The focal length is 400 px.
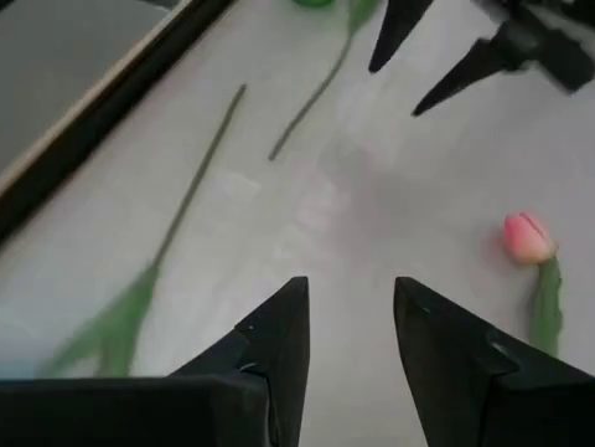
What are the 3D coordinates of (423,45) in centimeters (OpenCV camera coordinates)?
(13.7, -19.3, 43.0)

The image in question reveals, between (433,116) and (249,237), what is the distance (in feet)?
0.715

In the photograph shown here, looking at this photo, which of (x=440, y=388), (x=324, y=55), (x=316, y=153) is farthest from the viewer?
(x=324, y=55)

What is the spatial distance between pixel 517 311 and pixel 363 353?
0.430 ft

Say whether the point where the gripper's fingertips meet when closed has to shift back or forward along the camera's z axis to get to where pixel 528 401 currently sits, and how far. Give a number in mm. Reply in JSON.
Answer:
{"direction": "back", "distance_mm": 61}

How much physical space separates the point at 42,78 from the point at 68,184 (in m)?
1.200

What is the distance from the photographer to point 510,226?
314mm

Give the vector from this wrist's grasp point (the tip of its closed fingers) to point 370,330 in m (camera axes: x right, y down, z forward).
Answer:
(0.041, 0.061, 0.194)

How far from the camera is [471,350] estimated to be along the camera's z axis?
6.5 cm

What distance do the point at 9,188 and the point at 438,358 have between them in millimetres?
358

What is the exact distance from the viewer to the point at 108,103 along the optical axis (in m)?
0.363

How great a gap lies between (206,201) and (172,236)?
0.131 ft

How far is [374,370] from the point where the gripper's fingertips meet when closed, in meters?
0.206

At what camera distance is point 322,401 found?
280mm

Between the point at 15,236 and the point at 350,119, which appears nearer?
the point at 15,236

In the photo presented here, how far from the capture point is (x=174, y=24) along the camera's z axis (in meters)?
0.406

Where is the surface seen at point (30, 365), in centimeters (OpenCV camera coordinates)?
(-18.4, 9.8, 28.2)

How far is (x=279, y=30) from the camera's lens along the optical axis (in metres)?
0.428

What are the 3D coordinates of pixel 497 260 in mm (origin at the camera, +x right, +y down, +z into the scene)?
(170, 31, 330)

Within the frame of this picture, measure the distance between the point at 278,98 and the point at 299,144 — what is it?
0.056 metres

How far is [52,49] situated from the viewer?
52.85 inches

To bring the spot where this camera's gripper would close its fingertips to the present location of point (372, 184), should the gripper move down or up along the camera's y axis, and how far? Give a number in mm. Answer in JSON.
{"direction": "up", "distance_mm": 55}

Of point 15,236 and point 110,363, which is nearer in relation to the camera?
point 110,363

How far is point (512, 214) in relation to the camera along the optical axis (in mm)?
349

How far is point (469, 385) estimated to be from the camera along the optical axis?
0.063 metres

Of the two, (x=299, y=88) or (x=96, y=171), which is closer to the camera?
(x=96, y=171)

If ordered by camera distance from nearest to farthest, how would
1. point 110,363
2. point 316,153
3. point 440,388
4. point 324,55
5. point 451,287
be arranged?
point 440,388 → point 110,363 → point 451,287 → point 316,153 → point 324,55
